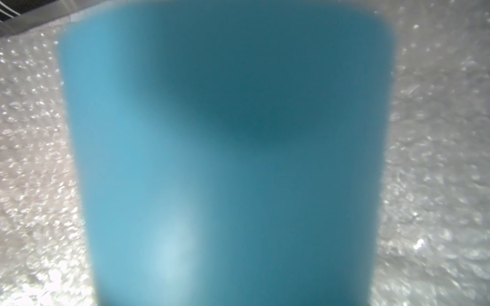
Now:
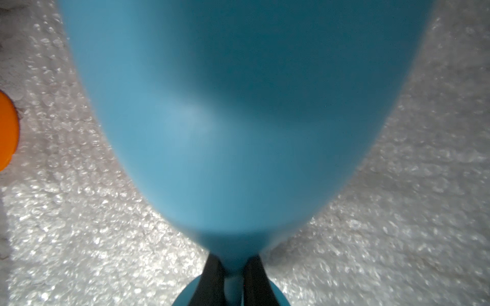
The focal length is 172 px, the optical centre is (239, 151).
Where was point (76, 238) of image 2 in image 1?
out of view
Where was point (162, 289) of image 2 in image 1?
out of view
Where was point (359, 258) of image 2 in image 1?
out of view
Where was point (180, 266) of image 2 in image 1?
out of view
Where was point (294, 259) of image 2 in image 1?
out of view
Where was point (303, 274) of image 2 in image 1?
out of view
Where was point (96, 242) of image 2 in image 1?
out of view
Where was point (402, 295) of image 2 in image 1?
out of view
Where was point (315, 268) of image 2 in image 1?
out of view
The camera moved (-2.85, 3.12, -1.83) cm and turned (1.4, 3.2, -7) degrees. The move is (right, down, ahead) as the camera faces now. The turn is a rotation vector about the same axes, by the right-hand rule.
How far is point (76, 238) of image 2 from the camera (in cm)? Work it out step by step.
Same point in image 1: out of view, so can't triangulate
Depth by eye ≈ 13.3 cm
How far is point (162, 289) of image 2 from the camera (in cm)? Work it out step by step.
Same point in image 1: out of view, so can't triangulate
Depth by eye ≈ 12.6 cm
